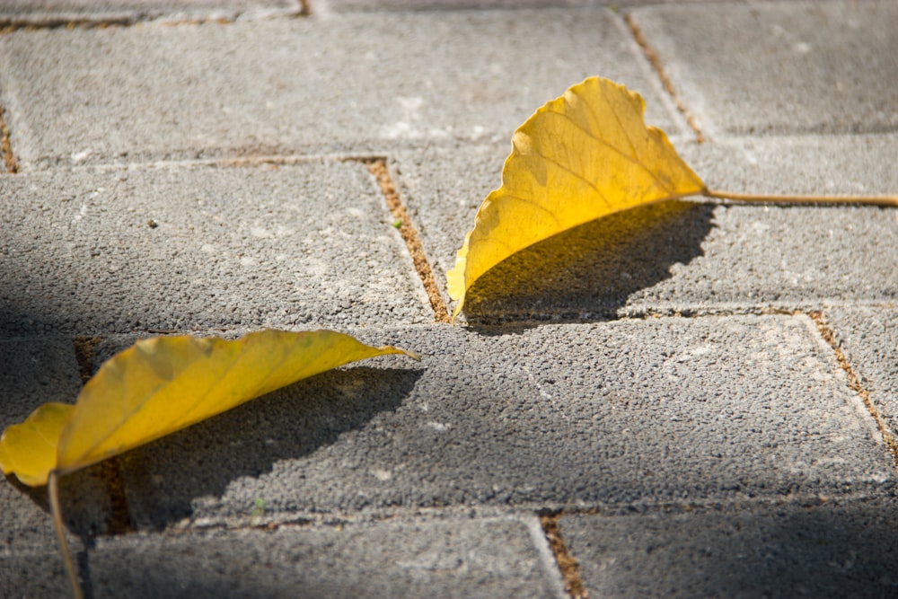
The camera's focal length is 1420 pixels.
Prompt: Tell me how far into the scene the yellow leaf at 572,176 sits, measured from the camera.
Response: 43 cm

Prompt: camera to the surface at 585,115 distance pls
Response: 43 cm

Prompt: Distance of the yellow leaf at 572,176 relative to the surface at 416,31?
Response: 16 cm

Prompt: is the surface at 416,31 further away than 96 cm from cam
Answer yes or no.
Response: no

Prompt: Between the surface at 726,465 and the surface at 585,115, what's the distance?
Response: 12 cm

